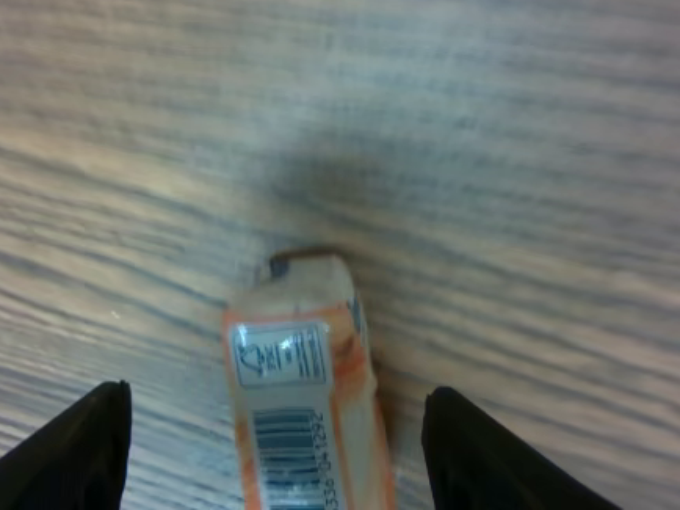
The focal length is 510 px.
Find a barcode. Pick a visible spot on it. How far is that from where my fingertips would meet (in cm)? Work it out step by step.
Where the fingertips would meet: pixel (279, 412), depth: about 9.5 cm
Barcode: pixel (290, 432), depth: about 9.9 cm
Forward = object depth - fingertip depth = 9.9 - 9.5 = 0.4 cm
Right of the fingertips: about 0.2 cm
Down from the fingertips: about 0.5 cm
Straight-line distance = sqrt(forward^2 + right^2 + down^2) = sqrt(0.4^2 + 0.2^2 + 0.5^2) = 0.7 cm
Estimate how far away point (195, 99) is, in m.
0.14
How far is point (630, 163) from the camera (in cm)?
13.2
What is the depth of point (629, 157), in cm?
13.2
